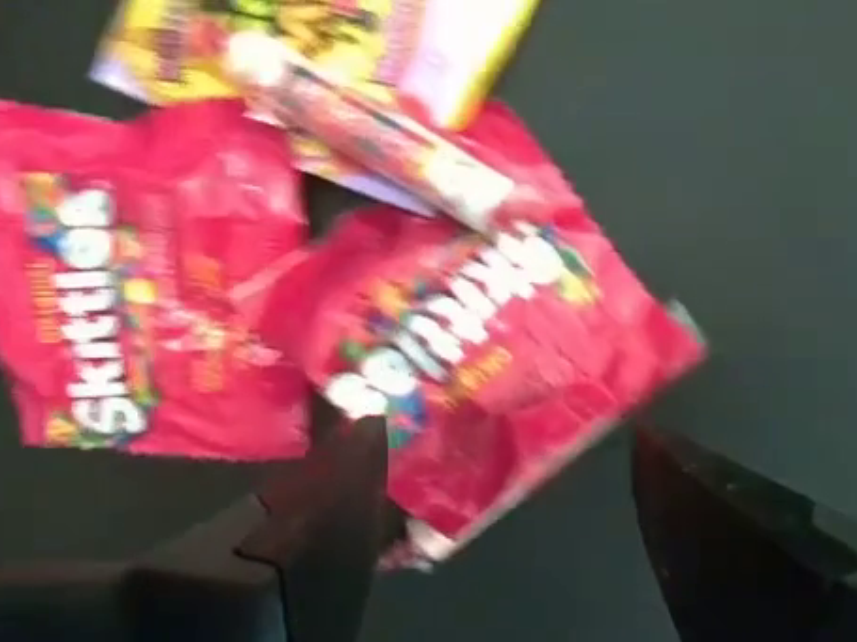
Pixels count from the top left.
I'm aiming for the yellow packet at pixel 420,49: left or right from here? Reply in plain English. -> For the yellow packet at pixel 420,49, it's left.
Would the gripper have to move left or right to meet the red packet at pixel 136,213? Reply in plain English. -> Looks like left.
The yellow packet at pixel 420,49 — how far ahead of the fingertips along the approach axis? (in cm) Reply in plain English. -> The yellow packet at pixel 420,49: 4.3 centimeters.
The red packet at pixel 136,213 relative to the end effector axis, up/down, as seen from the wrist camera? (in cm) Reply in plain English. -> 3.4 centimeters up in the tool frame.
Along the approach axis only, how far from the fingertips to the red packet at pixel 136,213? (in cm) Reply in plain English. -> 4.0 centimeters or so.
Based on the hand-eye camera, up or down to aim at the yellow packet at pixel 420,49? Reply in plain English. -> Go up.
